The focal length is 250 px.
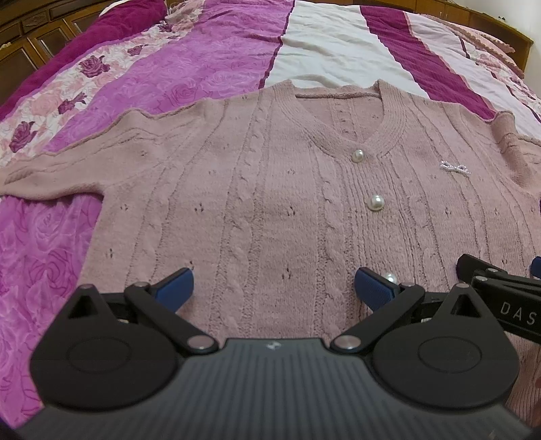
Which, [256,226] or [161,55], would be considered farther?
[161,55]

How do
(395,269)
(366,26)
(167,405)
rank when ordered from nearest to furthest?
(167,405)
(395,269)
(366,26)

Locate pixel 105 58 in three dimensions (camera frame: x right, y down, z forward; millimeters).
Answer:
(-572, -511, 591)

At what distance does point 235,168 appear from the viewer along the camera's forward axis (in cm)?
23.1

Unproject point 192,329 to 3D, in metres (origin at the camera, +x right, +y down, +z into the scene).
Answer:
(-0.024, 0.035, 0.065)

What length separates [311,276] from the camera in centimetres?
16.0

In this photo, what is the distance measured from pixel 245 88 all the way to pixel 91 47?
731 millimetres

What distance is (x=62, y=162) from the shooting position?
26.5cm

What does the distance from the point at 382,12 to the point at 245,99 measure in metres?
0.892

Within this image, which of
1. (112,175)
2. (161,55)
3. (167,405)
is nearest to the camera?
(167,405)

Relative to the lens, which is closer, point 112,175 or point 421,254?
point 421,254

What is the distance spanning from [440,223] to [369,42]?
0.590 meters

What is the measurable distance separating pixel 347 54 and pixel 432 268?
502 mm

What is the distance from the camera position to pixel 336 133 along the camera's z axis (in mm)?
266

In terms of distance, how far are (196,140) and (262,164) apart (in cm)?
9.2

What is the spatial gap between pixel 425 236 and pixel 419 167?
89mm

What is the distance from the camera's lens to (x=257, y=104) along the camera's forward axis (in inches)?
12.22

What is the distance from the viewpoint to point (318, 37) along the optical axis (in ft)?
1.860

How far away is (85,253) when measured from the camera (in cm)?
17.6

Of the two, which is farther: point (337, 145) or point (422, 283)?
point (337, 145)

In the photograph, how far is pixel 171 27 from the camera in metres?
0.889

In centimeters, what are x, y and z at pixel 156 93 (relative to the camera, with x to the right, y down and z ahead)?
(-20.3, -19.8, 36.8)

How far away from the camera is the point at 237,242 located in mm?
180
